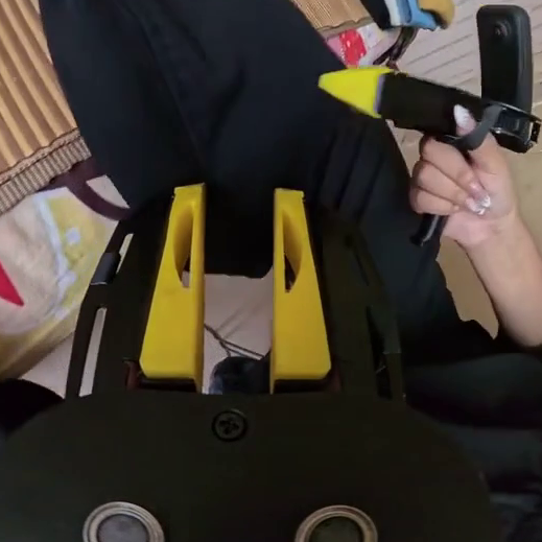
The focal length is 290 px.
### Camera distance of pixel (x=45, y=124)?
10.9 centimetres

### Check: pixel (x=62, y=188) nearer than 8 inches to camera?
Yes

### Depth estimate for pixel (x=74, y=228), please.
13.5 centimetres

